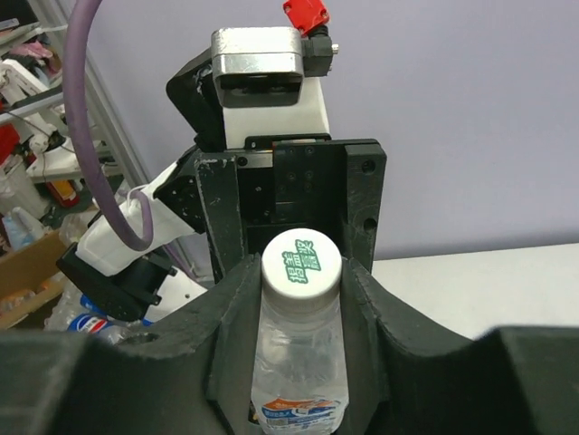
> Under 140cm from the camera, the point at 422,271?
yes
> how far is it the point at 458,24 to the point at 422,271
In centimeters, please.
46.3cm
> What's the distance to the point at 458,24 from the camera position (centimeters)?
51.6cm
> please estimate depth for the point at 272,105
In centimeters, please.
21.5cm
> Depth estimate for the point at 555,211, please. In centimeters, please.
73.1cm
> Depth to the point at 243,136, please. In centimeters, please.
22.7cm
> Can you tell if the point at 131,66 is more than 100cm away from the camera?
no
